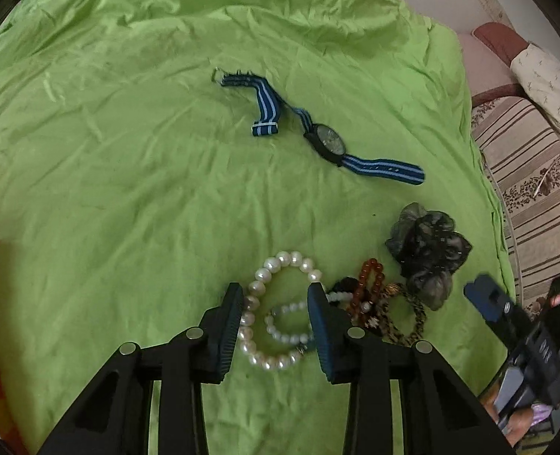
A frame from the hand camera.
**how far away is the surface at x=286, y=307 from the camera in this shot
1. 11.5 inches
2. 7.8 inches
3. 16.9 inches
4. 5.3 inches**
4

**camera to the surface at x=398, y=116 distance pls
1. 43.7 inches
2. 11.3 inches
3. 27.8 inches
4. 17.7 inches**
2

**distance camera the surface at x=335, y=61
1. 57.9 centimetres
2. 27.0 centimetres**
2

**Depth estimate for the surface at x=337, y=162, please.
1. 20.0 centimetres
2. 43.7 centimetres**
1

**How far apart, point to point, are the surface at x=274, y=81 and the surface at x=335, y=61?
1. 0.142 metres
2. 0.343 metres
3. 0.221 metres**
1

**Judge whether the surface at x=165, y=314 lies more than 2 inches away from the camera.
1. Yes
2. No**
1

